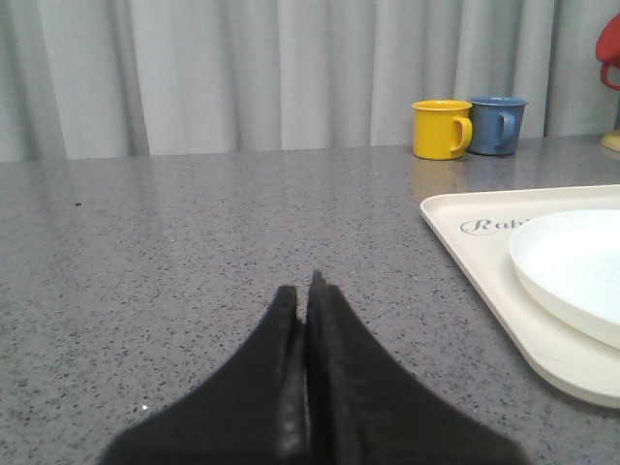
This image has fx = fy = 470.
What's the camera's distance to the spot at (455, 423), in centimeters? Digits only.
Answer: 6.4
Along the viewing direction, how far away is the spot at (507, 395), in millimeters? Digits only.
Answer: 225
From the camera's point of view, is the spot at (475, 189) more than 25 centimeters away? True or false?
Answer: True.
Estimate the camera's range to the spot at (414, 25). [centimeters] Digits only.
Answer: 68.3
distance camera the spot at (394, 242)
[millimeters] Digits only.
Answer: 393
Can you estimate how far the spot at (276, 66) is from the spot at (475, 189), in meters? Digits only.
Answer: 0.343
